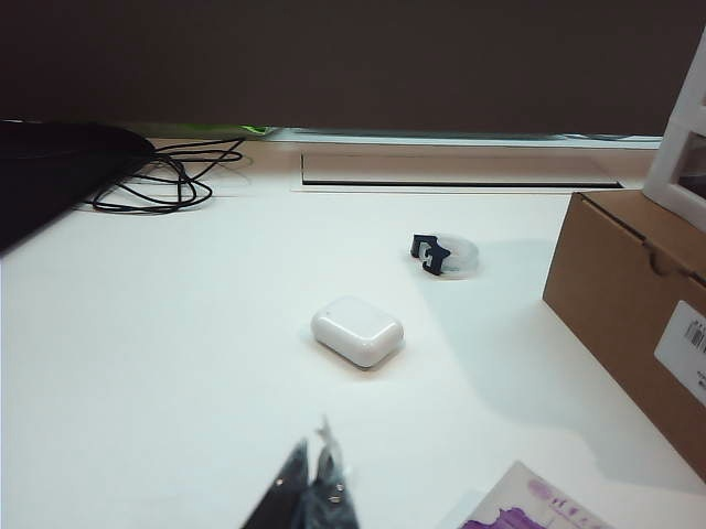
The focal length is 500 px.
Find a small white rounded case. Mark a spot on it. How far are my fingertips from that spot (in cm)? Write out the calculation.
Where the fingertips would meet: pixel (313, 466), depth: about 9.5 cm
Small white rounded case: pixel (359, 332), depth: about 30.9 cm
Ahead = object depth - fingertip depth = 30.9 - 9.5 = 21.4 cm
Right of the fingertips: about 0.7 cm
Down from the fingertips: about 0.3 cm
Straight-line distance = sqrt(ahead^2 + right^2 + down^2) = sqrt(21.4^2 + 0.7^2 + 0.3^2) = 21.4 cm
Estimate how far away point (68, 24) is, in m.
0.59
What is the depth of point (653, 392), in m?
0.28
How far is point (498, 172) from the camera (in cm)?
61.5
